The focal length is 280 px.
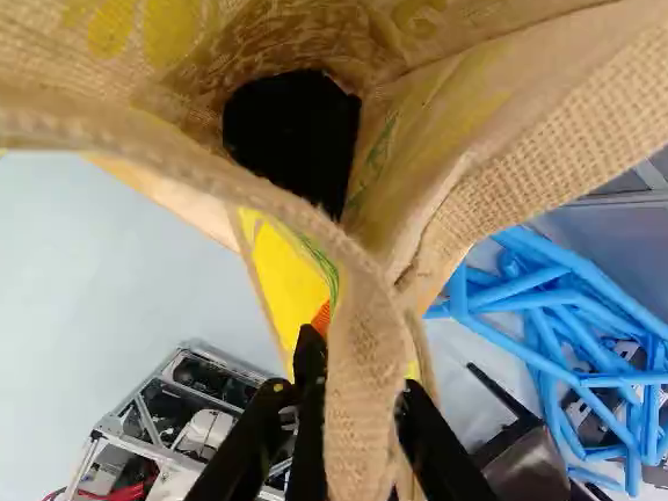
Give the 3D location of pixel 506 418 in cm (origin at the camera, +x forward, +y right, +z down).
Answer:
(135.8, 90.1, 87.8)

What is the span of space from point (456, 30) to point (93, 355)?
5.016 feet

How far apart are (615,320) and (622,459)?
0.920 meters

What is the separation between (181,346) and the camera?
1149mm

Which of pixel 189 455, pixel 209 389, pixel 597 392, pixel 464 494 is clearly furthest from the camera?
pixel 597 392

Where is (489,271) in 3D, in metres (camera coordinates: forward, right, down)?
(1.208, 0.692, 0.097)

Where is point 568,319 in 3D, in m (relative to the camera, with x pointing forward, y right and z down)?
(1.133, 1.006, 0.296)

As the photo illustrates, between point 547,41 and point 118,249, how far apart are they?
1359mm

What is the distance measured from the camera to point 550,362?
1.079 meters

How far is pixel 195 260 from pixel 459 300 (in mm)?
1064

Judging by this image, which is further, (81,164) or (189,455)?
(81,164)

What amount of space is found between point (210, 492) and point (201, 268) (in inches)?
45.99

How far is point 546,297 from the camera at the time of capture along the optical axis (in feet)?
3.476

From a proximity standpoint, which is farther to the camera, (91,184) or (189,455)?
(91,184)

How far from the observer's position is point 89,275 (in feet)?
3.577

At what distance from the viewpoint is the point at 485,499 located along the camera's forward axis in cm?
7.6

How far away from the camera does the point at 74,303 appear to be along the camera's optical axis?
1091 mm

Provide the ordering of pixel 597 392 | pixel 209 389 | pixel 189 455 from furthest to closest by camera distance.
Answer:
pixel 597 392, pixel 209 389, pixel 189 455

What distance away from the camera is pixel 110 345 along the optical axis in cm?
111.8

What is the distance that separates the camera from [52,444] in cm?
111.8

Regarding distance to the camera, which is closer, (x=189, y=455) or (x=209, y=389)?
(x=189, y=455)

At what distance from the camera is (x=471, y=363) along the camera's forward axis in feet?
4.273

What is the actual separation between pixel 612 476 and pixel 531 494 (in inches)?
46.76
